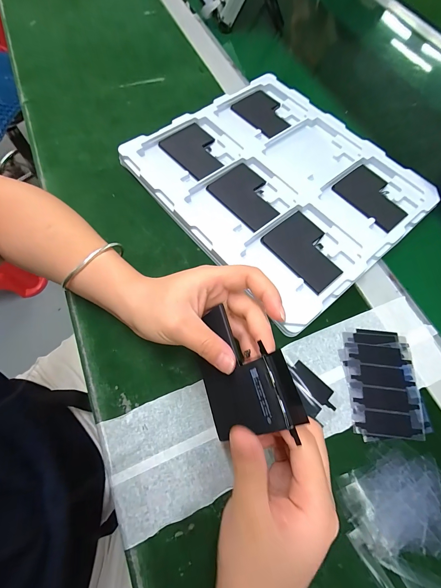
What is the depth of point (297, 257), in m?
0.308
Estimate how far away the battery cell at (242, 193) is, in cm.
33.3
